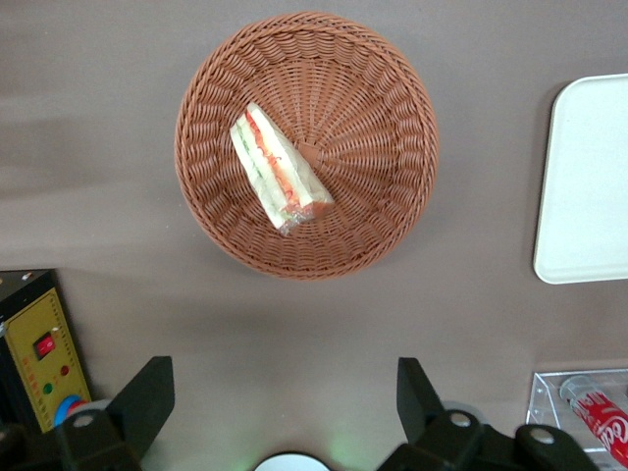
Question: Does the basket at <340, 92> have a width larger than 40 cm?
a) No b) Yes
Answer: a

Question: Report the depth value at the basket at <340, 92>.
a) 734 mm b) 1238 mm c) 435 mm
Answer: c

